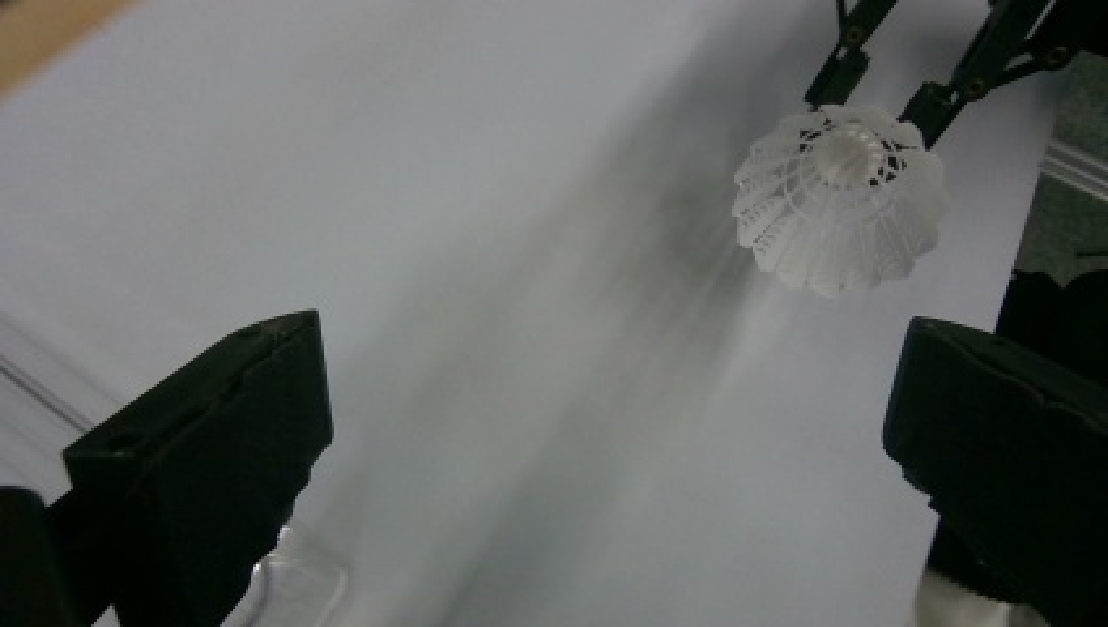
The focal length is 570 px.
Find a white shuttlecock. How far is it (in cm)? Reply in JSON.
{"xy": [840, 205], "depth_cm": 19.8}
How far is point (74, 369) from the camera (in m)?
0.243
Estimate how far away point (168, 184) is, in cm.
28.3
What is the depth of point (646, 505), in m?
0.231
